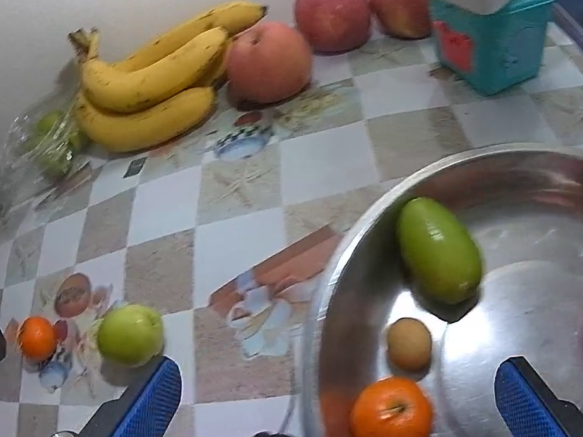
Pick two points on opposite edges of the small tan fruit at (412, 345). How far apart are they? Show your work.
True span: about 2.2 cm
Edge pixels: (386, 346), (432, 345)
Span in the image = sqrt((432 - 386)^2 + (346 - 345)^2) = 46 px
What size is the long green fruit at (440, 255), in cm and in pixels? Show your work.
True span: about 5.8 cm
Edge pixels: (413, 199), (464, 302)
Span in the image = sqrt((464 - 413)^2 + (302 - 199)^2) = 115 px
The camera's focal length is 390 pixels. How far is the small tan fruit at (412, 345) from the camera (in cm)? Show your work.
Depth = focal length * true span / span in the image = 390 * 2.2 / 46 = 18.7 cm
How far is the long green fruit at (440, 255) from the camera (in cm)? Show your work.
Depth = focal length * true span / span in the image = 390 * 5.8 / 115 = 19.7 cm
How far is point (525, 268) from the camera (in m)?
0.199
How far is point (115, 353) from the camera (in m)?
0.203
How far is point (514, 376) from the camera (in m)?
0.096
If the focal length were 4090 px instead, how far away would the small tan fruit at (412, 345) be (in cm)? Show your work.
Depth = focal length * true span / span in the image = 4090 * 2.2 / 46 = 195.6 cm
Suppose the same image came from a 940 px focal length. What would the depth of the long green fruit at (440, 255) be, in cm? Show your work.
Depth = focal length * true span / span in the image = 940 * 5.8 / 115 = 47.4 cm
